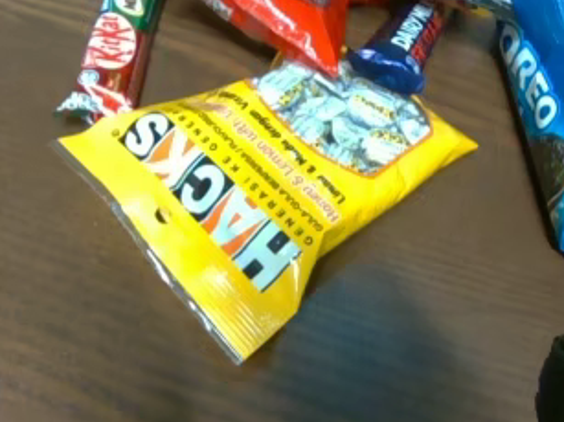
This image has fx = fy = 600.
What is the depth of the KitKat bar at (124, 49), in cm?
28.1
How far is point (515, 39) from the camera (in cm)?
32.5
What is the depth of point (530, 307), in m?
0.252
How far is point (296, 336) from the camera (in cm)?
22.8
